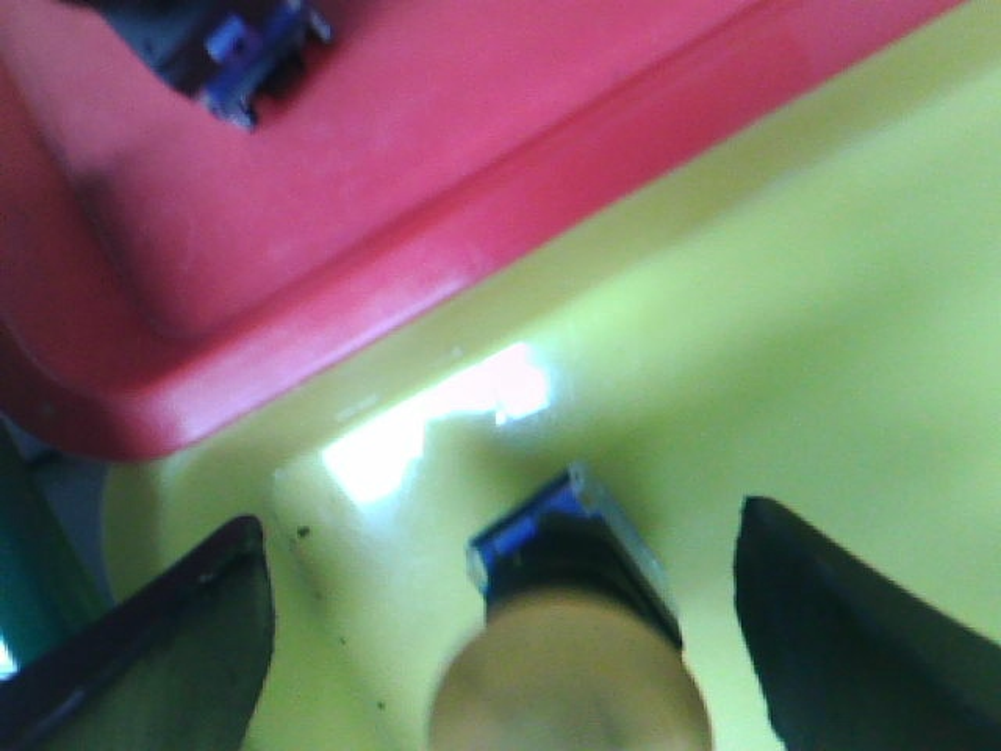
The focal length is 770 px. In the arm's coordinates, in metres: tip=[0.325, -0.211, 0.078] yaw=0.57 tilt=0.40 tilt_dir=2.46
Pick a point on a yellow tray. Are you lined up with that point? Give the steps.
Yellow tray: at (773, 324)
Where the gripper would land: (517, 564)
Gap right in the image ≈ 0.051 m
Gap up in the image ≈ 0.039 m
Image right, in the arm's axes = (cos(yaw), sin(yaw)) = (cos(0.57), sin(0.57)) = (0.842, 0.540)
Image up, in the arm's axes = (-sin(yaw), cos(yaw)) = (-0.540, 0.842)
Move = gap right × image right + gap up × image up = 0.051 × (0.842, 0.540) + 0.039 × (-0.540, 0.842) = (0.022, 0.060) m
New position = tip + move = (0.325, -0.211) + (0.022, 0.060) = (0.347, -0.151) m
Length of the move = √(0.022² + 0.060²) = 0.064 m
Lined up (within 0.02 m)? 0.064 ≥ 0.02, so no
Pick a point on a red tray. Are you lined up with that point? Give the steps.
Red tray: at (193, 262)
Where the gripper would land: (517, 564)
Gap right in the image ≈ -0.082 m
Gap up in the image ≈ 0.059 m
Image right, in the arm's axes = (cos(yaw), sin(yaw)) = (cos(0.57), sin(0.57)) = (0.842, 0.540)
Image up, in the arm's axes = (-sin(yaw), cos(yaw)) = (-0.540, 0.842)
Move = gap right × image right + gap up × image up = -0.082 × (0.842, 0.540) + 0.059 × (-0.540, 0.842) = (-0.101, 0.005) m
New position = tip + move = (0.325, -0.211) + (-0.101, 0.005) = (0.224, -0.206) m
Length of the move = √((-0.101)² + 0.005²) = 0.101 m
Lined up (within 0.02 m)? 0.101 ≥ 0.02, so no
